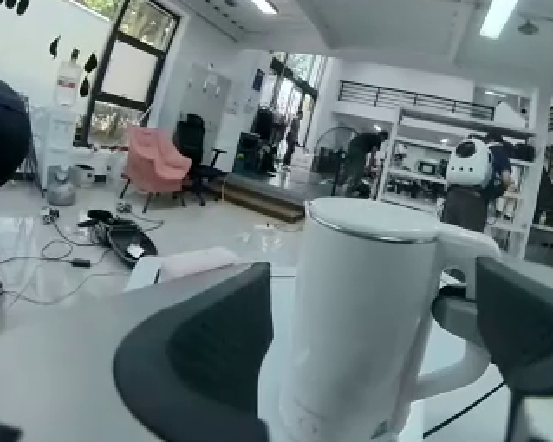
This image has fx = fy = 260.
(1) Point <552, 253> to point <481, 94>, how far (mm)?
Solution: ~3511 millimeters
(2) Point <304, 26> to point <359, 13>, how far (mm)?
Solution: ~1203 millimeters
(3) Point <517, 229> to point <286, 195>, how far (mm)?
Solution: ~3300 millimeters
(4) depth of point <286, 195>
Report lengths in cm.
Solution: Maybe 405.0 centimeters.
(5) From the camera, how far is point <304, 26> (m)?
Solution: It's about 3.346 meters away.
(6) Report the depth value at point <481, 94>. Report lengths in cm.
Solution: That's 375.7 centimeters.
